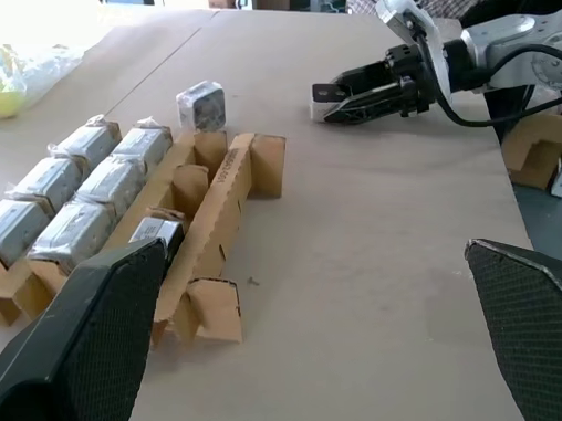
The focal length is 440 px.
> depth of the spot at pixel (x=242, y=335) relative to the spot at pixel (x=14, y=351), how much more
My estimate is 16.9 cm.
> depth of the spot at pixel (x=201, y=154) relative to the spot at pixel (x=230, y=361), how much more
My estimate is 10.8 cm.
> depth of the spot at pixel (x=384, y=161) relative to the spot at pixel (x=236, y=240), how much more
My estimate is 6.9 cm.
> what depth is the spot at pixel (x=501, y=305) at
Maybe 8.7 cm.
> Tell me how far it is between the spot at pixel (x=14, y=351) and the spot at pixel (x=242, y=335).
It's about 17.6 cm.
